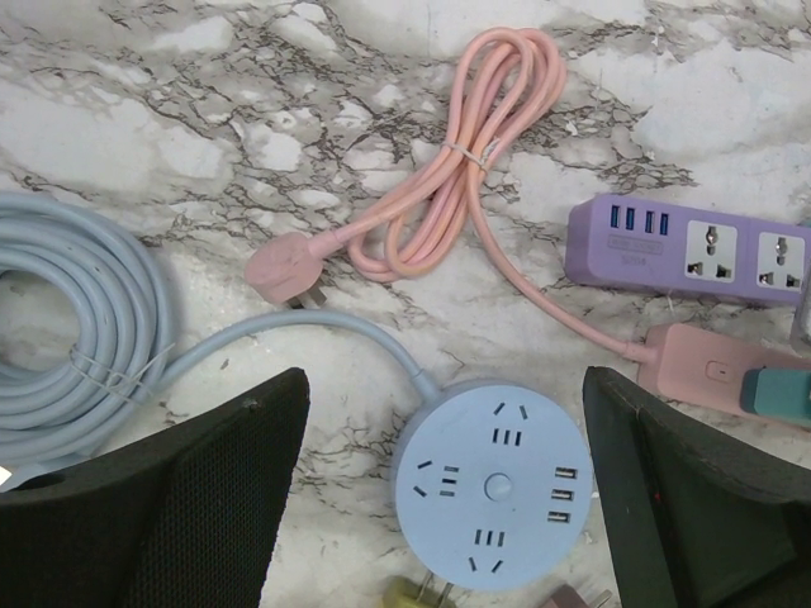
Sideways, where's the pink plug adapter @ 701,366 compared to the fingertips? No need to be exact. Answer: Relative to the jaws, the side-to-side position of the pink plug adapter @ 701,366 is 6 inches right.
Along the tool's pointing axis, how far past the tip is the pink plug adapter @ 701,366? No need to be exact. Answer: The gripper's remaining advance to be level with the pink plug adapter @ 701,366 is 4 inches.
